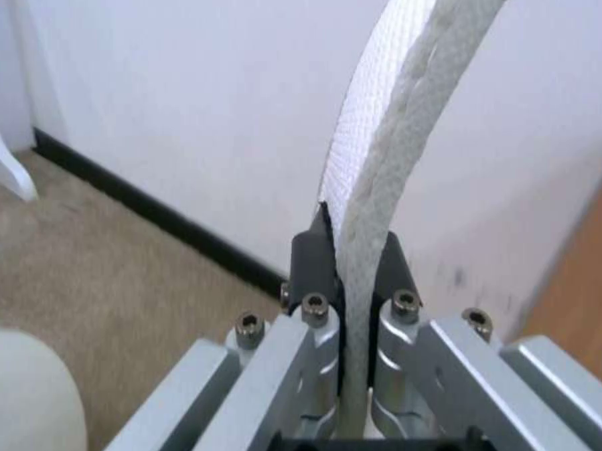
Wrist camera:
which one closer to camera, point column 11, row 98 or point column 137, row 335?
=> Point column 137, row 335.
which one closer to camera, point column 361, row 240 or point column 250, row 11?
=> Point column 361, row 240.
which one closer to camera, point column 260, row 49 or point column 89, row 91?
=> Point column 260, row 49.
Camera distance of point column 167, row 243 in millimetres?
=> About 756 millimetres.
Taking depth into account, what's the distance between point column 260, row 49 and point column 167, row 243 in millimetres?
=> About 405 millimetres.
